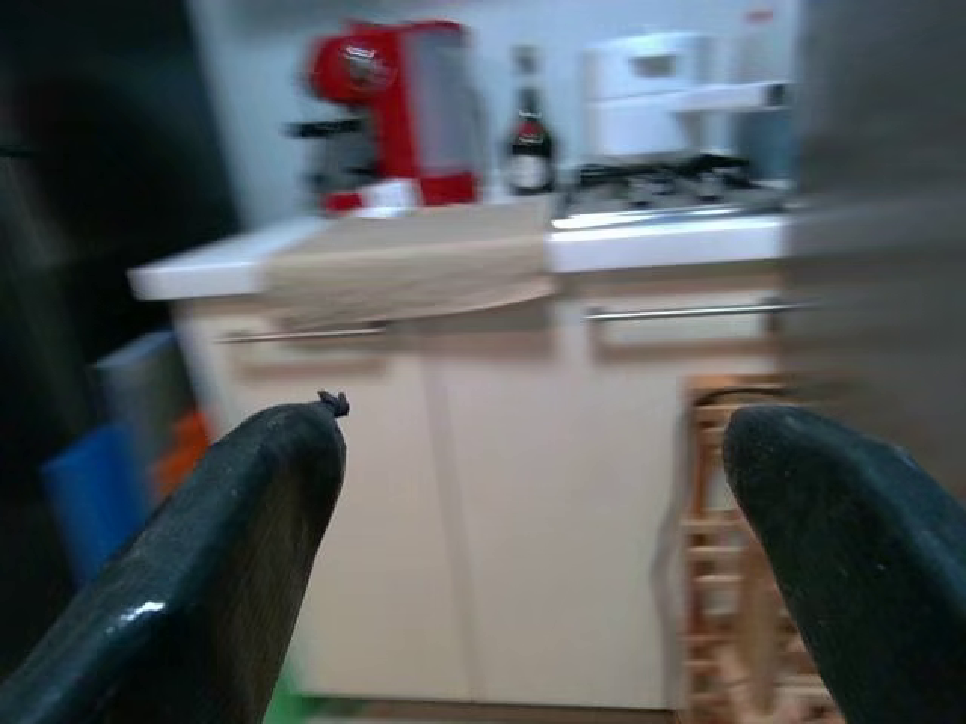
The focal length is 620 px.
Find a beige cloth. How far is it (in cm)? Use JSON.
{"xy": [447, 260], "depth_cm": 64.1}
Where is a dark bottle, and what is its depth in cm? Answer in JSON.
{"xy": [532, 172], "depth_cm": 102.5}
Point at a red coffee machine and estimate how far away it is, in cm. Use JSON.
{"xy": [400, 74], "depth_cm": 90.6}
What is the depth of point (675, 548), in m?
0.768
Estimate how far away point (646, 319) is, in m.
0.653
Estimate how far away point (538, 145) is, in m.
1.013
